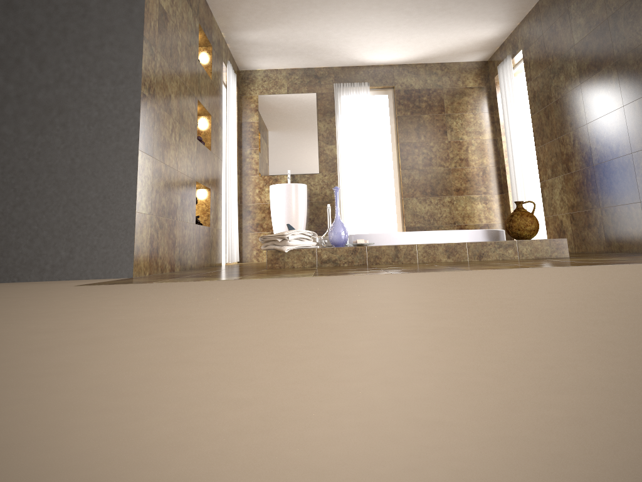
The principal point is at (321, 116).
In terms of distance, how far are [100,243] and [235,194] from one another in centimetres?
325

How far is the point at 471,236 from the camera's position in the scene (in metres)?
3.85

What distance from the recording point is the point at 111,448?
31cm

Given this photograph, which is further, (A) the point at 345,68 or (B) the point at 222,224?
(A) the point at 345,68

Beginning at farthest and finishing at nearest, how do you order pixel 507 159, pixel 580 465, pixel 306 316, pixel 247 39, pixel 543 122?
pixel 507 159
pixel 247 39
pixel 543 122
pixel 306 316
pixel 580 465

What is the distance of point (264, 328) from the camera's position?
77cm

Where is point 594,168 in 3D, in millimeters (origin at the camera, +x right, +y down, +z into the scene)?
(2290, 437, 4534)

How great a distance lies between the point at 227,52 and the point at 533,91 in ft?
11.3

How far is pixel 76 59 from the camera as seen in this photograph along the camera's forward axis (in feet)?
10.8

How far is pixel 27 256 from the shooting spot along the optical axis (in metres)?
3.01

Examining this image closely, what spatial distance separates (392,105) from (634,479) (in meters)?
7.07

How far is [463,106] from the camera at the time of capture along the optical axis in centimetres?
714

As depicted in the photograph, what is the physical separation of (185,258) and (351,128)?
11.1ft

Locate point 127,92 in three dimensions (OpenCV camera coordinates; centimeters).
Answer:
(-115, -14, 323)

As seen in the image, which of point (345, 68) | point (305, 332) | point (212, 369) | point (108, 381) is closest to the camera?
point (108, 381)

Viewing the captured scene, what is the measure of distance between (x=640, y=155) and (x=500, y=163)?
3058 mm

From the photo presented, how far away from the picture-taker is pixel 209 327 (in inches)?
31.7

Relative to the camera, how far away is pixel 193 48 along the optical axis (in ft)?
15.2

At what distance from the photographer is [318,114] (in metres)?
7.13

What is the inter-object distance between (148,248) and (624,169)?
3450mm

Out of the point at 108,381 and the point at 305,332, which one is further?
the point at 305,332

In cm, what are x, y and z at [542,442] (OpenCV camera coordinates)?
(12, 17, 29)
